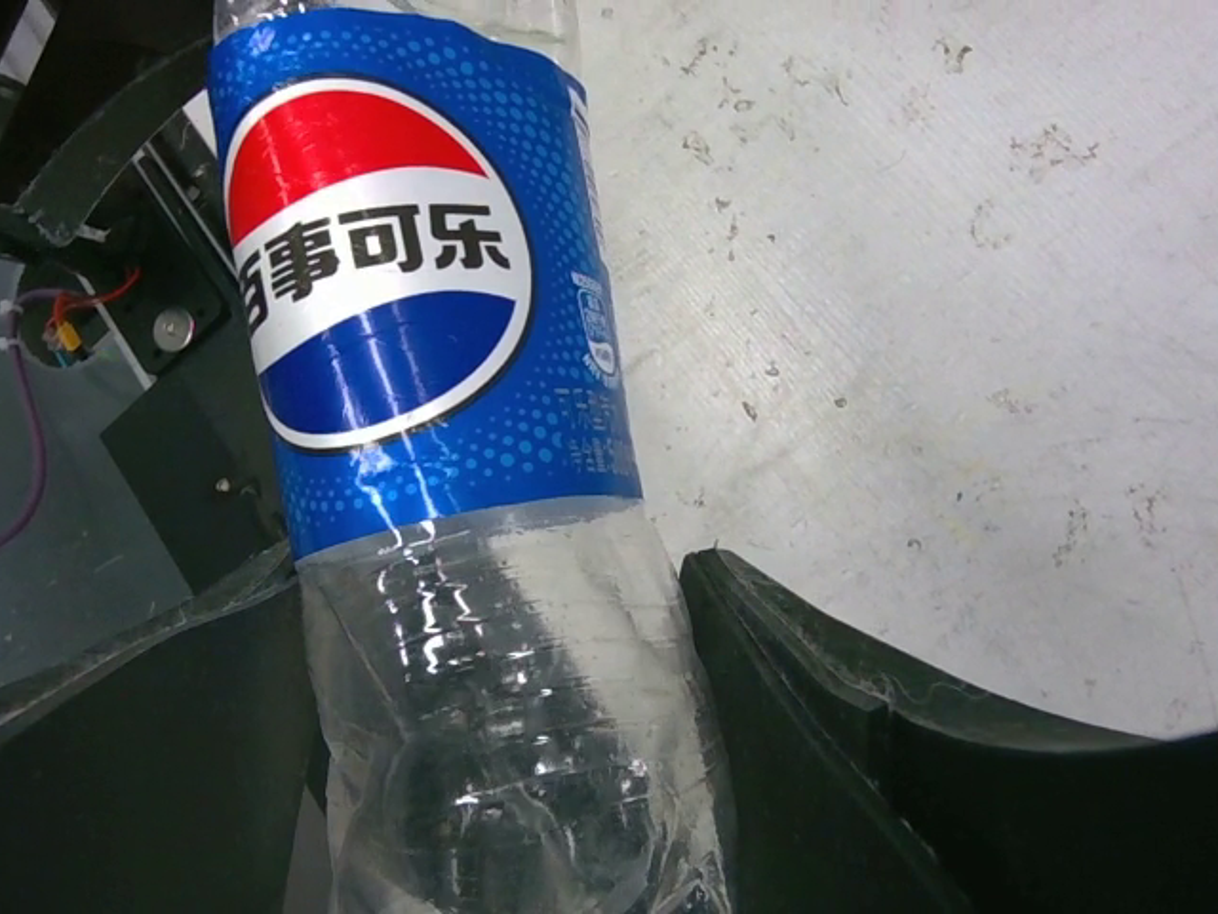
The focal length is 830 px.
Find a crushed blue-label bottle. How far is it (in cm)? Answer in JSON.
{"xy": [415, 233], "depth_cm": 10.9}
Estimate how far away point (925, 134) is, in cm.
41.8
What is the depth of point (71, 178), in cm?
17.9
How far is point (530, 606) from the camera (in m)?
0.105
